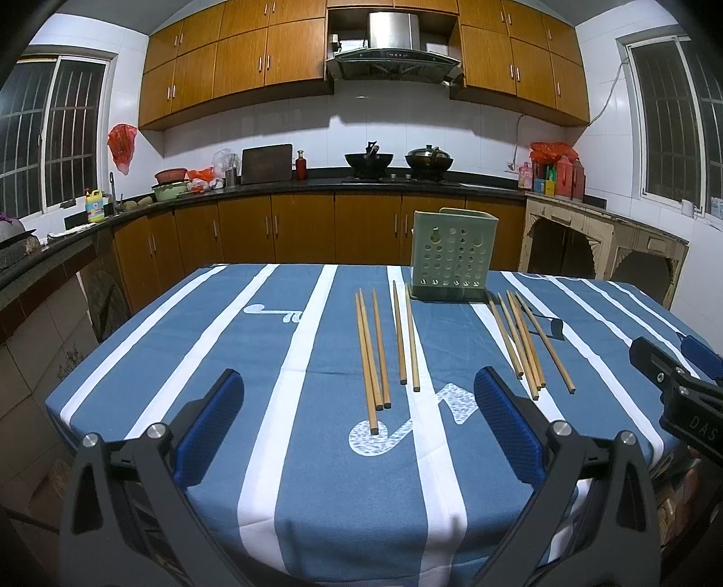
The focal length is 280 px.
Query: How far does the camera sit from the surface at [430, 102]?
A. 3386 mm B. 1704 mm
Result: B. 1704 mm
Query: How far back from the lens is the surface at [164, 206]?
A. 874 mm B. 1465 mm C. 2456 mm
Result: B. 1465 mm
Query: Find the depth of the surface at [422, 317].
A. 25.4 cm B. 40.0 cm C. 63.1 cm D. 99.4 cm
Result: B. 40.0 cm
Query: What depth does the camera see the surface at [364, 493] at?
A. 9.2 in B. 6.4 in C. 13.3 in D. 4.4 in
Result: B. 6.4 in
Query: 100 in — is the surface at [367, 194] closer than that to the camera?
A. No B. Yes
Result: B. Yes
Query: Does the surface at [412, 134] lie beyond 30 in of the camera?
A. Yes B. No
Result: A. Yes
